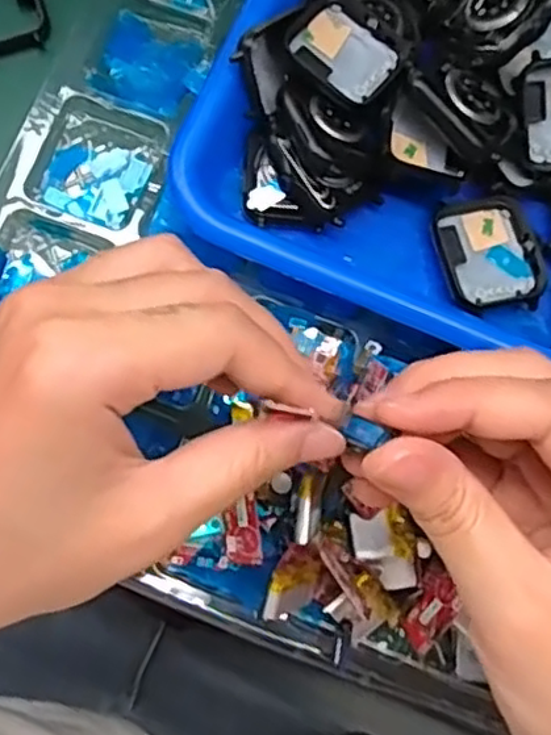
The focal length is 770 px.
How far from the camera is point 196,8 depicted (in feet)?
1.043

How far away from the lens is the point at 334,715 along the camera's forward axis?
477 mm

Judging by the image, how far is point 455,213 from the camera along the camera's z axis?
29.8cm

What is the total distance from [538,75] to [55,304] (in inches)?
8.38

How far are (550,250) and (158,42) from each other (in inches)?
7.21

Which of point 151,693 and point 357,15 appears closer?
point 357,15

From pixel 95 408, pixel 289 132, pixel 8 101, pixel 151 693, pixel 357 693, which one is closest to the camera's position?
pixel 95 408

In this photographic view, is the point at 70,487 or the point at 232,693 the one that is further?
the point at 232,693

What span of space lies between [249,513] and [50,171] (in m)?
0.154

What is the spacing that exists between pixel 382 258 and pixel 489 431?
11.3 cm

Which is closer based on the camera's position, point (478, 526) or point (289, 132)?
point (478, 526)

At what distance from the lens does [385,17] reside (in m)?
0.290

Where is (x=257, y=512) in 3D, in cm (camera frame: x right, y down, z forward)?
(-0.7, 4.9, 27.5)

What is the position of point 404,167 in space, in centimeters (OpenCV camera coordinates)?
(4.7, -7.4, 28.2)

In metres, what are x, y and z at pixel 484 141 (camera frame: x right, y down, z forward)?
(0.076, -0.083, 0.280)

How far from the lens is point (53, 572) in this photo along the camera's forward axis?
7.08 inches

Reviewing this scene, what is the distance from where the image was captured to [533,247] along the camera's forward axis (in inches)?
11.73

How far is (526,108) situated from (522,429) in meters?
0.153

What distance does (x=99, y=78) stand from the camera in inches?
12.09

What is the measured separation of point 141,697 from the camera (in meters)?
0.417

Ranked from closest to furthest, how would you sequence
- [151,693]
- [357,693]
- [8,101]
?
[8,101] < [151,693] < [357,693]

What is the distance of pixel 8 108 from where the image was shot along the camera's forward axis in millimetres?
309

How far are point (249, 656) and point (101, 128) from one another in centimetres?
33.6
